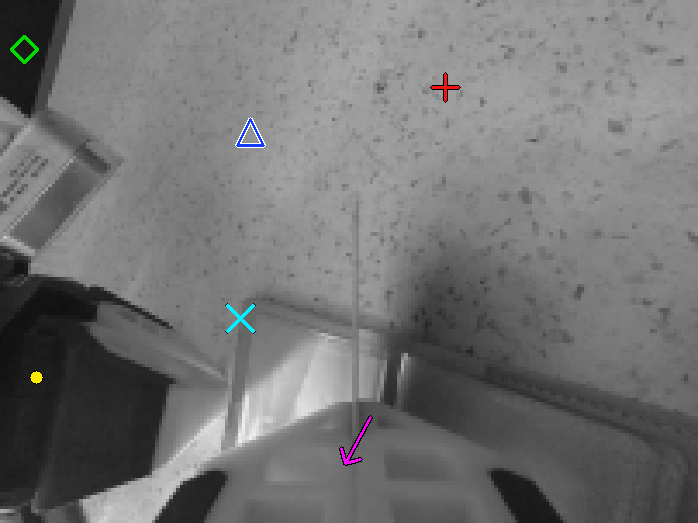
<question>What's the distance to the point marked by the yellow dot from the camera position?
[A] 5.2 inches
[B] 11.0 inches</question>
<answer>A</answer>
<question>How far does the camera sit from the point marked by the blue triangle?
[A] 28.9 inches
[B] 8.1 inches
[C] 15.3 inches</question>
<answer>B</answer>
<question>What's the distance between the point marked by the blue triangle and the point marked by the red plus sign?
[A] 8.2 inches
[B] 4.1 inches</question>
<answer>B</answer>
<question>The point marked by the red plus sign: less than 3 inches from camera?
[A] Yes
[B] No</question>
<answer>B</answer>
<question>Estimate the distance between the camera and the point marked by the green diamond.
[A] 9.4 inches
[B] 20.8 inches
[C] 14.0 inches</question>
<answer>B</answer>
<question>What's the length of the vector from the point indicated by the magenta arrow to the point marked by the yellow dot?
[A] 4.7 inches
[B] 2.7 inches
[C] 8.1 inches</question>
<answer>A</answer>
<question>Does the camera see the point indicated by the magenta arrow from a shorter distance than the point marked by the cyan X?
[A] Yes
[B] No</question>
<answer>A</answer>
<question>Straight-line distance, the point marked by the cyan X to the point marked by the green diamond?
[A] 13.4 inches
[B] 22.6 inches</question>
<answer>B</answer>
